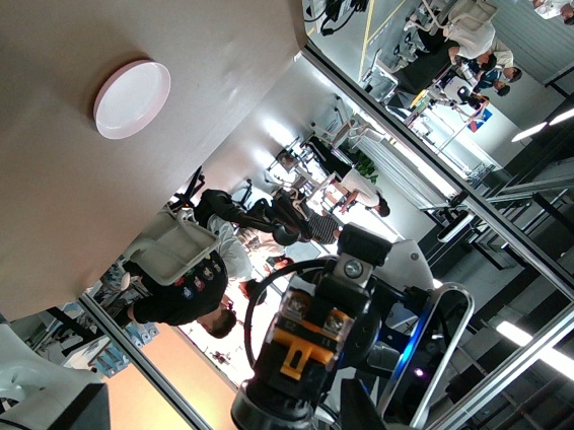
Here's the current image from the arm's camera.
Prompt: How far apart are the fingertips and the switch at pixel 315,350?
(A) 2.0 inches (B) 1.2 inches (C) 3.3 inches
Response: C

